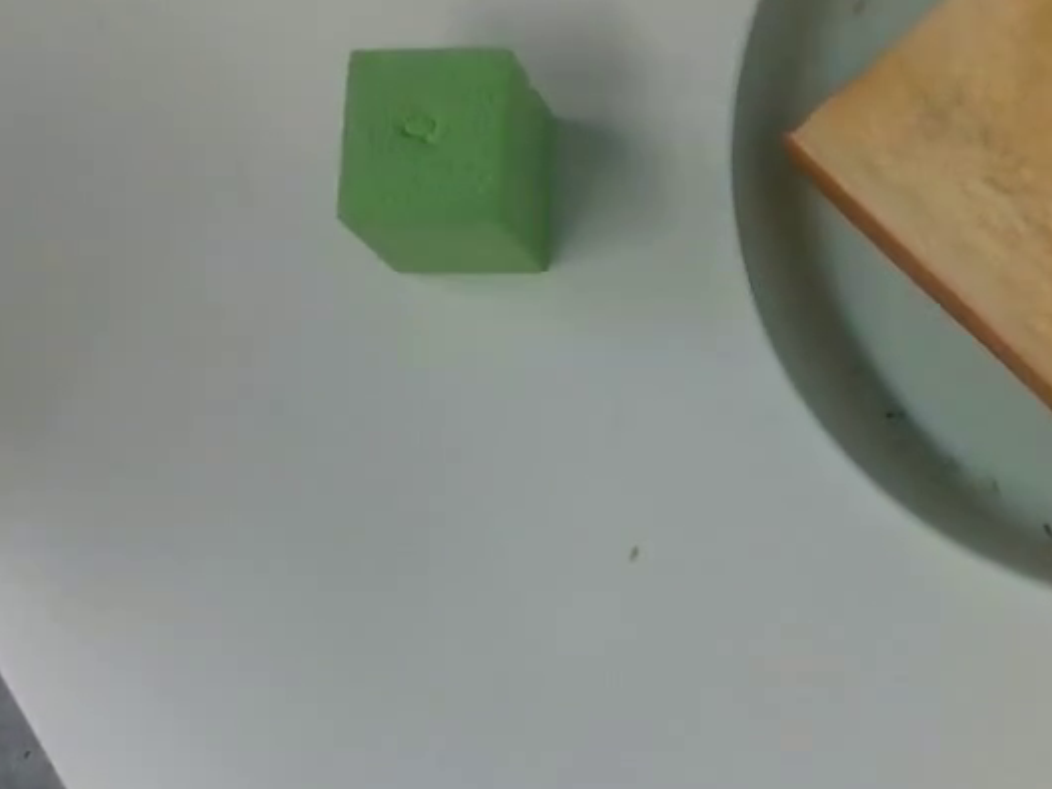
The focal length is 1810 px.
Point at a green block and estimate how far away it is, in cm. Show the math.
Position in the image: (442, 120)
Edge pixels: (445, 50), (445, 272)
Size in pixels = 272 - 50 = 222 px
Physical size ≈ 4.5 cm
Distance = focal length · physical size / size in pixels = 1810 · 4.5 / 222 = 36.7 cm
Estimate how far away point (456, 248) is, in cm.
37.4
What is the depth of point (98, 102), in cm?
41.8
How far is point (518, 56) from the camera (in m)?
0.395
